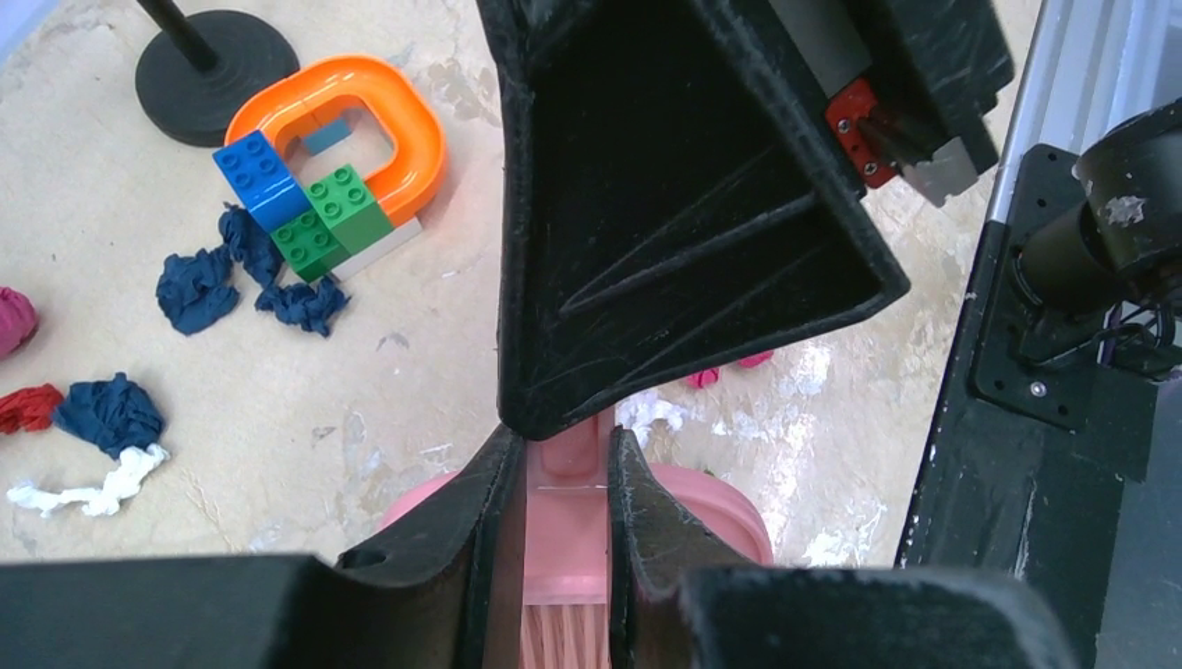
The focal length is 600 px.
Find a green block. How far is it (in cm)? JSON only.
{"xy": [346, 208], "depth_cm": 34.6}
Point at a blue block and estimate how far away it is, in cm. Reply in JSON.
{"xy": [264, 184], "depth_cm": 34.8}
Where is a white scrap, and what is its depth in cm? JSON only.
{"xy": [101, 501], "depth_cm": 34.2}
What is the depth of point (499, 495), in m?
0.10
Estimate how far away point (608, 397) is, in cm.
11.7
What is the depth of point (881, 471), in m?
0.37
